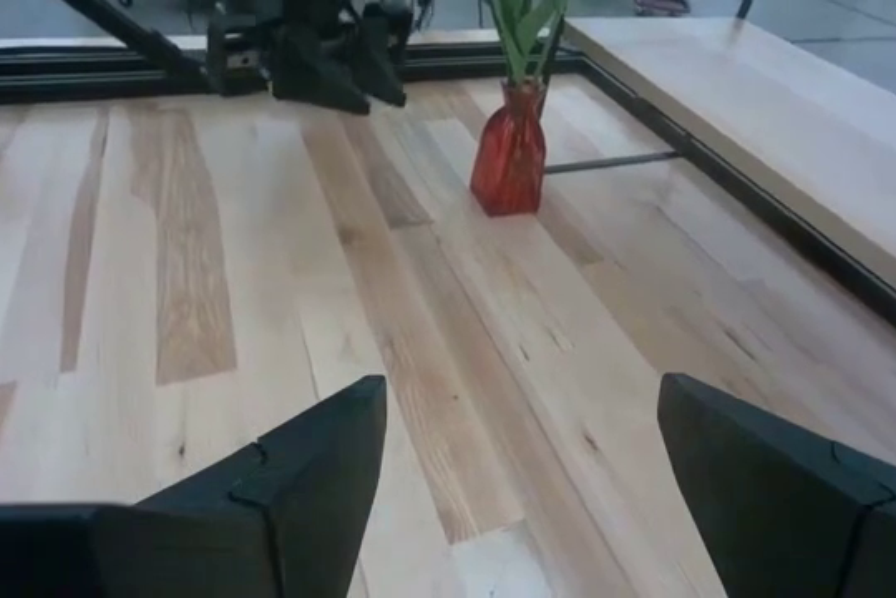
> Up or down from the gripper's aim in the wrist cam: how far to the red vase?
up 0.7 centimeters
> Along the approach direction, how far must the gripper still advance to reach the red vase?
37.5 centimeters
